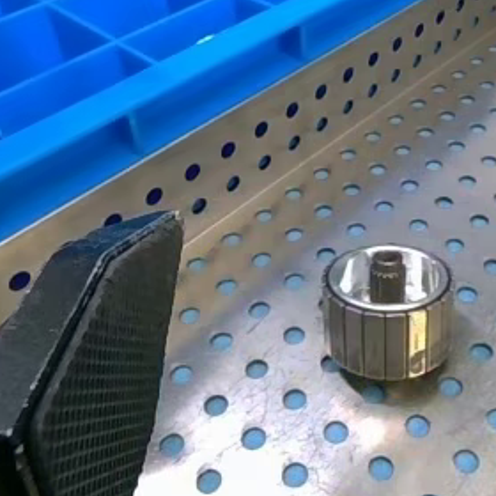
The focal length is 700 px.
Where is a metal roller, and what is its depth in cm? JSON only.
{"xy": [387, 314], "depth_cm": 17.6}
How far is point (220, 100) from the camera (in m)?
0.225
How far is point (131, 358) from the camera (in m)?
0.079
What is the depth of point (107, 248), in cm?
8.0
